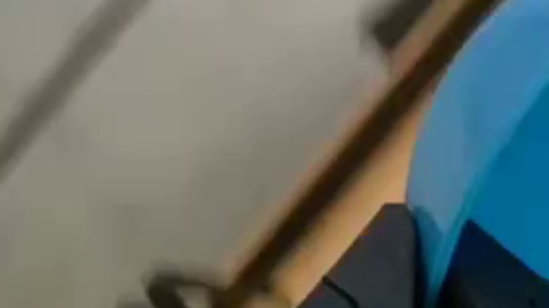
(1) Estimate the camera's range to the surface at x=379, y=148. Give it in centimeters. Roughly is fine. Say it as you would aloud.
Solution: Forty-five centimetres
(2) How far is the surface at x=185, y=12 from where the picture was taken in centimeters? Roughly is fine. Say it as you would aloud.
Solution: One hundred seventy-six centimetres
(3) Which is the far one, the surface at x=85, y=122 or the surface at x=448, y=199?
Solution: The surface at x=85, y=122
